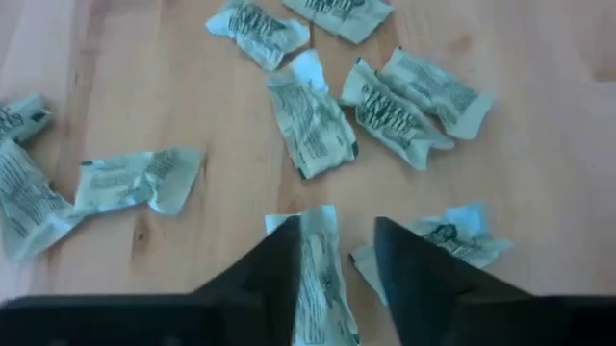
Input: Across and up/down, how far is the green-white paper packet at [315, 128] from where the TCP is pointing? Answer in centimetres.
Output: 0.8 centimetres to the left and 2.7 centimetres up
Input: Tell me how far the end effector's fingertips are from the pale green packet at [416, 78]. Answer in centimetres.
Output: 8.4 centimetres
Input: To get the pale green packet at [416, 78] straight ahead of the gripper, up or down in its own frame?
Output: up
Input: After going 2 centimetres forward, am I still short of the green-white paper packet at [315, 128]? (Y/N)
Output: Y
